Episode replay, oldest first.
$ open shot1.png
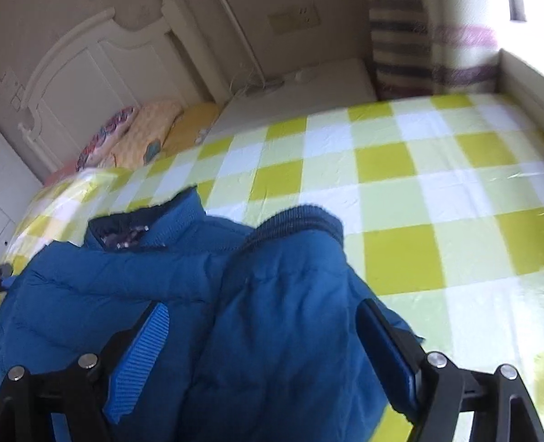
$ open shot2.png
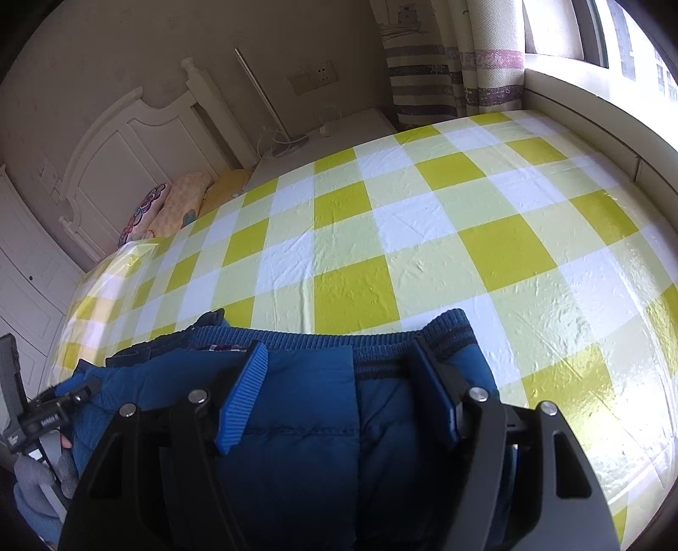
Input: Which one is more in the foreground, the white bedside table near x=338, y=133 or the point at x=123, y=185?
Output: the white bedside table near x=338, y=133
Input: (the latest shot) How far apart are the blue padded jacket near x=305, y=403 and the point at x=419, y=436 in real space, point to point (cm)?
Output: approx. 5.8 centimetres
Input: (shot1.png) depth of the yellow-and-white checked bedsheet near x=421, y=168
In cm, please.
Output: approx. 24.5 centimetres
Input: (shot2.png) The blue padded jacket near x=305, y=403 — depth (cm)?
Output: approx. 12.1 centimetres
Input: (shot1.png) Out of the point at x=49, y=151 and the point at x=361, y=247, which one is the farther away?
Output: the point at x=49, y=151
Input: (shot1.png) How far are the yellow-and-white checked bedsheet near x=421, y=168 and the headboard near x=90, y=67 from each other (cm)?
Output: approx. 140.3 centimetres
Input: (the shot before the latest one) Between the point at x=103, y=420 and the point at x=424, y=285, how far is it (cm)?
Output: approx. 19.8 centimetres
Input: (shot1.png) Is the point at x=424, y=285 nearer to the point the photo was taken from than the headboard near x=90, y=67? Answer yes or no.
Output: yes
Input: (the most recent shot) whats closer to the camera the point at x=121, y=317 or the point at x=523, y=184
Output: the point at x=523, y=184
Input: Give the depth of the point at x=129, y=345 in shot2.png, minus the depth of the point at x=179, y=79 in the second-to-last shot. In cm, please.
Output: -75.6 centimetres
